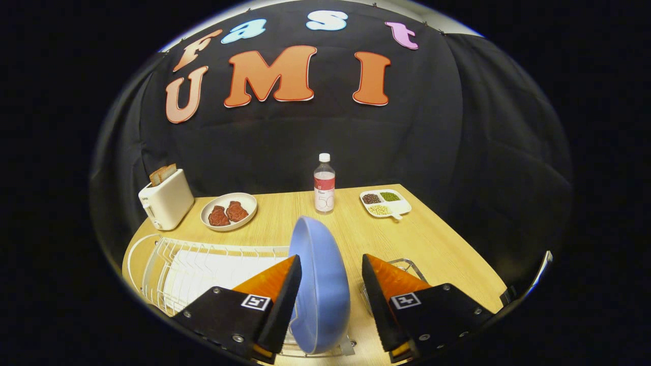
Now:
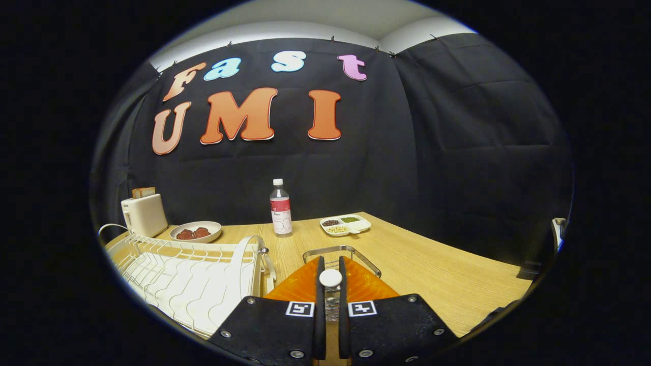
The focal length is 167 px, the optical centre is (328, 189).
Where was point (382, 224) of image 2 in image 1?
[419, 207]
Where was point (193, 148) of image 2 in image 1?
[215, 112]
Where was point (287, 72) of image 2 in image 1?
[327, 31]
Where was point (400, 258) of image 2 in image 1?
[432, 255]
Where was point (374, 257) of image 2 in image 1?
[413, 250]
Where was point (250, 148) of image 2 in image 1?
[285, 109]
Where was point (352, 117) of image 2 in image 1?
[401, 84]
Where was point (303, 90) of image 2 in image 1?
[347, 51]
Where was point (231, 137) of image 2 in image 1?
[261, 98]
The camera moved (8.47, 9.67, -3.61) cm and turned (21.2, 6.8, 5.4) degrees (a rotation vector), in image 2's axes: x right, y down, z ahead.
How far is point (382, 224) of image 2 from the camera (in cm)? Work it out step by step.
Match in image 1: (419, 207)
Lens distortion: too large to triangulate
Depth by eye ~ 52.1 cm
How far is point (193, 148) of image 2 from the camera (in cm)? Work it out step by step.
Match in image 1: (215, 112)
Lens distortion: too large to triangulate
Depth by eye ~ 55.0 cm
